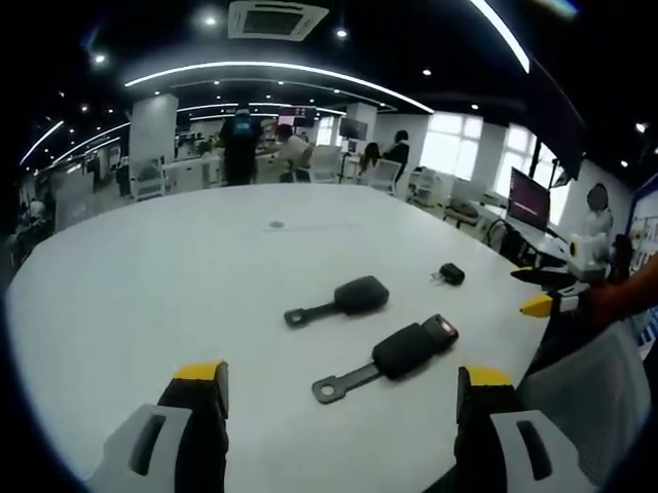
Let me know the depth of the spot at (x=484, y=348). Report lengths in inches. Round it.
11 inches

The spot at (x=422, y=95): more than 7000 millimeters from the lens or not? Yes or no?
no

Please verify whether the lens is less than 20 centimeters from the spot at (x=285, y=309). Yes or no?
no

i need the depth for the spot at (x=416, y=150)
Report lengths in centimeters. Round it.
514 centimeters

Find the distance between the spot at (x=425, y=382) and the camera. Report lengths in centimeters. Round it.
22 centimeters

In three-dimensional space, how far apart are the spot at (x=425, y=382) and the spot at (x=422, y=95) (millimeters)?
5859 millimeters

